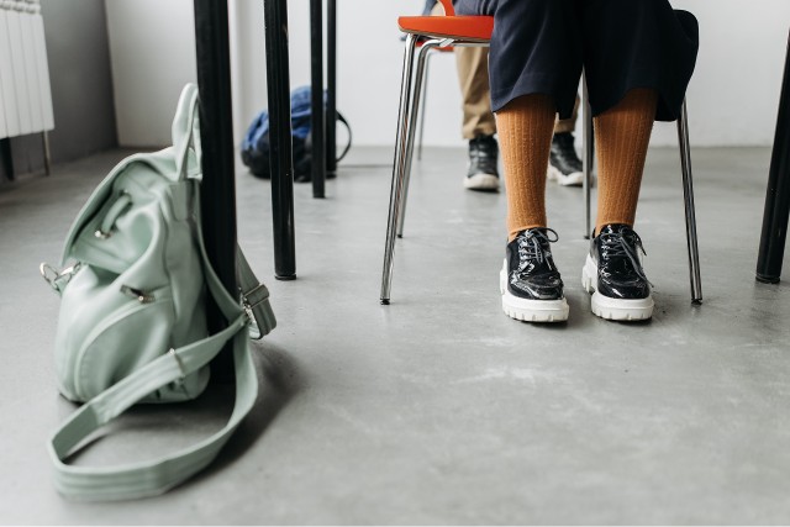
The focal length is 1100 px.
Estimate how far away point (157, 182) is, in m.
1.341
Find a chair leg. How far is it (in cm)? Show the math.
Position in the image: (399, 169)
Opposite edges: (384, 302), (411, 36)
Size in pixels = sqrt((411 - 384)^2 + (302 - 36)^2) = 267 px
Physical size ≈ 42.0 cm
Depth = focal length * physical size / size in pixels = 1100 * 42.0 / 267 = 173.0 cm
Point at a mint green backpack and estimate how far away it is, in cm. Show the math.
Position in the image: (145, 315)
Opposite edges: (126, 496), (189, 85)
Size in pixels = sqrt((189 - 126)^2 + (496 - 85)^2) = 416 px
Physical size ≈ 50.3 cm
Depth = focal length * physical size / size in pixels = 1100 * 50.3 / 416 = 133.0 cm
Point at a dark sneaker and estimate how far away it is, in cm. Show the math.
Position in the image: (617, 275)
Opposite edges: (607, 225), (625, 320)
Size in pixels = sqrt((625 - 607)^2 + (320 - 225)^2) = 97 px
Physical size ≈ 14.8 cm
Depth = focal length * physical size / size in pixels = 1100 * 14.8 / 97 = 167.8 cm
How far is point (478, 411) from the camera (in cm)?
138.3
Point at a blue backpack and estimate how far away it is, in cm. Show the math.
Position in the image: (298, 138)
Opposite edges: (243, 162), (340, 112)
Size in pixels = sqrt((340 - 243)^2 + (162 - 112)^2) = 109 px
Physical size ≈ 28.7 cm
Depth = focal length * physical size / size in pixels = 1100 * 28.7 / 109 = 289.6 cm
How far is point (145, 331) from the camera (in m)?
1.321
